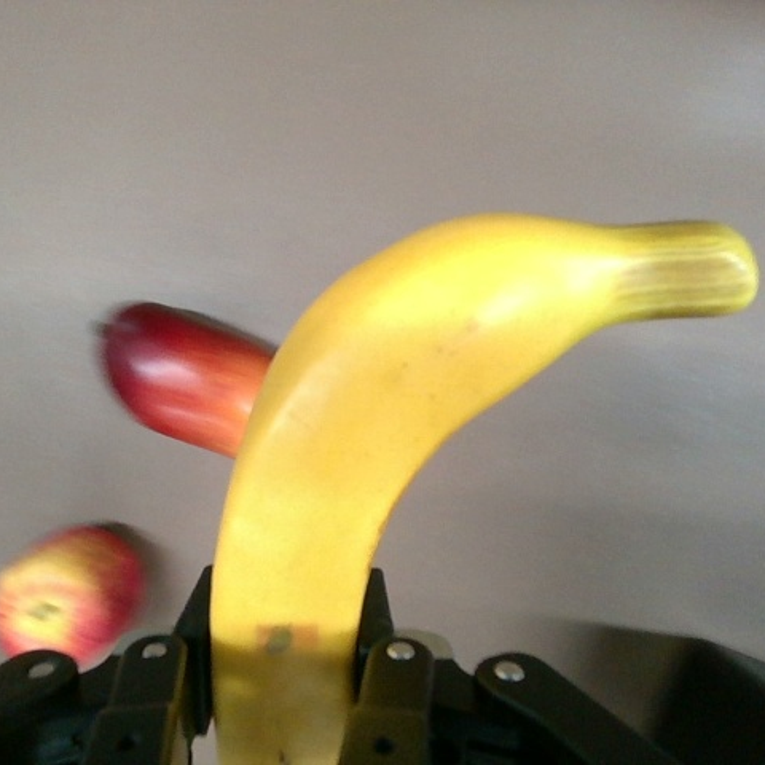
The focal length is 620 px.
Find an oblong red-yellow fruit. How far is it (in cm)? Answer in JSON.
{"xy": [185, 384], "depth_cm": 30.9}
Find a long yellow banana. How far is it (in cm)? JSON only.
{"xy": [373, 415], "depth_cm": 11.7}
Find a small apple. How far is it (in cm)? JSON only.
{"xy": [64, 592], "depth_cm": 31.2}
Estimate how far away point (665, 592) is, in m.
0.345
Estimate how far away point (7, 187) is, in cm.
36.7
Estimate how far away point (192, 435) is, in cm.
32.2
